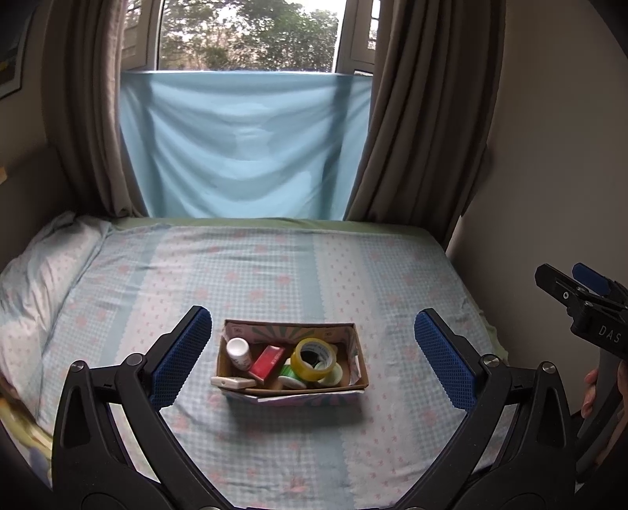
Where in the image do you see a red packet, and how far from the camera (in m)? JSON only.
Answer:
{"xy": [268, 361], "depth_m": 0.541}

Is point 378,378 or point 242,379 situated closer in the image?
point 242,379

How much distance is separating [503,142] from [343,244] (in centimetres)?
87.8

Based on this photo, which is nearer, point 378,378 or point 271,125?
point 378,378

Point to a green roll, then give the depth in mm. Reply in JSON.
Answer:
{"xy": [289, 375], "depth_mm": 498}

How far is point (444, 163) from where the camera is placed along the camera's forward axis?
3.217 ft

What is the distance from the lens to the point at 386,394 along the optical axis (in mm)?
552

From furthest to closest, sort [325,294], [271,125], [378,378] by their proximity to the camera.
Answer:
[271,125]
[325,294]
[378,378]

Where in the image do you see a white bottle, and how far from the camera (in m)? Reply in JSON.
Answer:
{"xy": [238, 351], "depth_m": 0.476}

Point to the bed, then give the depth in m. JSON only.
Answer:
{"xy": [275, 270], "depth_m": 0.875}

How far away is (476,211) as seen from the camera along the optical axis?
98.1 centimetres

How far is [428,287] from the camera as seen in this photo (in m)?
0.899

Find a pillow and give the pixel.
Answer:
[35, 274]

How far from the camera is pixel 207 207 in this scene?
122.4 cm

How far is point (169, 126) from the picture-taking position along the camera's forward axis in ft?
3.053

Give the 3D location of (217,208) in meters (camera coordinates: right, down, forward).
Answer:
(-0.528, -0.192, 1.242)

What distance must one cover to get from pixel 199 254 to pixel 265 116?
694 mm

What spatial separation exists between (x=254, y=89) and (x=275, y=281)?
33.57 inches

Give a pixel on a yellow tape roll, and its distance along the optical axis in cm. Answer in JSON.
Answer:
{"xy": [314, 357], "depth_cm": 54.9}

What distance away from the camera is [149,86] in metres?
0.773

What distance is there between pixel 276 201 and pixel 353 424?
3.639 feet

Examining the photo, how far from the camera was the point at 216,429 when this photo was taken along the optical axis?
409mm

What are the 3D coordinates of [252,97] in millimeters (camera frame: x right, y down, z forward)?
(-286, -678, 945)
